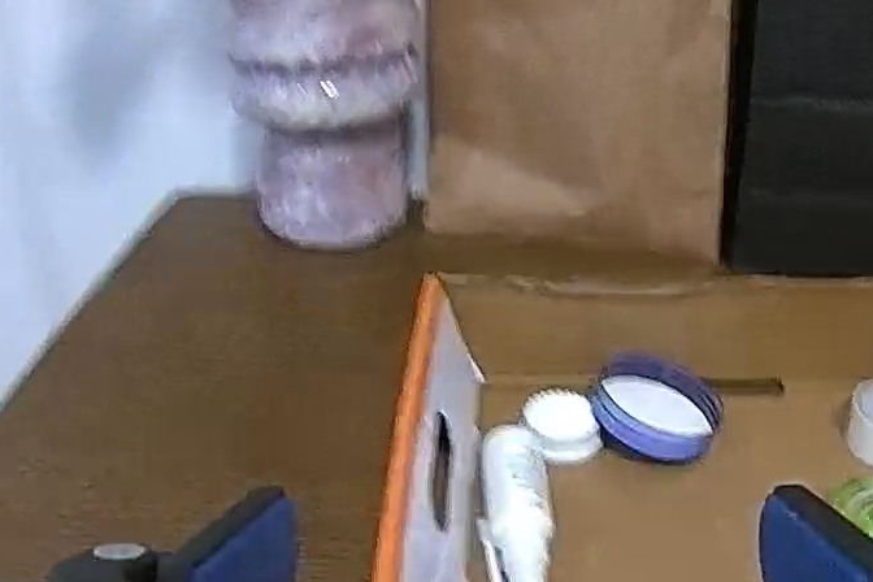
[request] Which direction, right or left, is a sideways-moving arm going if it passes over the white bottle seen at 511,461 before the purple-rimmed lid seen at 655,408?
[reply] Right
[request] If the purple-rimmed lid were pushed a little toward the right edge of the frame, would it get farther from the centre?
[reply] Yes
